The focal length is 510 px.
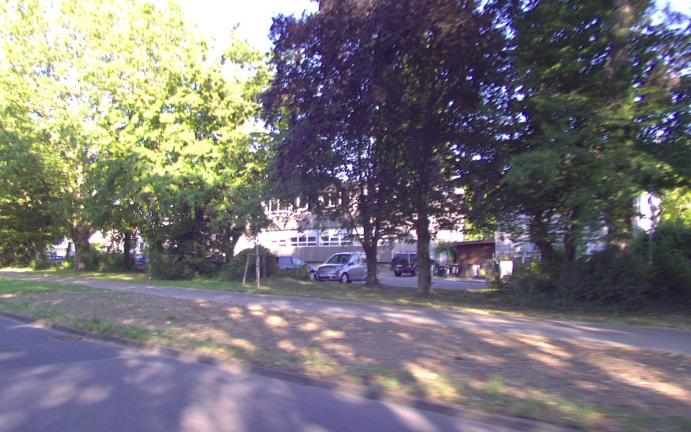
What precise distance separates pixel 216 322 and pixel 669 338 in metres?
10.6

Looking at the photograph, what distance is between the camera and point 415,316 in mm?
16469

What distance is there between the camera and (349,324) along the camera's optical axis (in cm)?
1305

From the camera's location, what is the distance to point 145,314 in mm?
13997

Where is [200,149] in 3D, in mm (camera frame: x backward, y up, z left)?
(-31437, 4111, 9190)

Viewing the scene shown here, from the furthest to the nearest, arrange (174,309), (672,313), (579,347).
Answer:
1. (174,309)
2. (672,313)
3. (579,347)

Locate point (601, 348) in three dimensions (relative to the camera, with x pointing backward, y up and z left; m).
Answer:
(-9.93, -2.40, -4.69)

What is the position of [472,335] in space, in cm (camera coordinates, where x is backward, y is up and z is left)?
(-1137, -255, -272)

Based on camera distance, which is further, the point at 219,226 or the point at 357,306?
the point at 219,226

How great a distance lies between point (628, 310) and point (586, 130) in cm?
506

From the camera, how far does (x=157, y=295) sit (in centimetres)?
2276

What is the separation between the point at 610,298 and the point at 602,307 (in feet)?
1.00

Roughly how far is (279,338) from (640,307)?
9.55 meters

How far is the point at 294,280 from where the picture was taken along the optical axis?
25963 millimetres

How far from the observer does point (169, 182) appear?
27.1m

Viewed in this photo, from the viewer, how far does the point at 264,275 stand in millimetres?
21829

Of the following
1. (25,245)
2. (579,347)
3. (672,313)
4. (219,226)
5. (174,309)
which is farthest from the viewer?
(25,245)

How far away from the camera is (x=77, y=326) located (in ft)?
39.6

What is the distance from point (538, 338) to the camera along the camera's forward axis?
11.3 metres

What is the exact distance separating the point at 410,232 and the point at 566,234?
6697mm

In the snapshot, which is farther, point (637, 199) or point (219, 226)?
point (219, 226)

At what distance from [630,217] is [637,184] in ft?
2.58

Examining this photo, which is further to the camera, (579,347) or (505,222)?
(505,222)
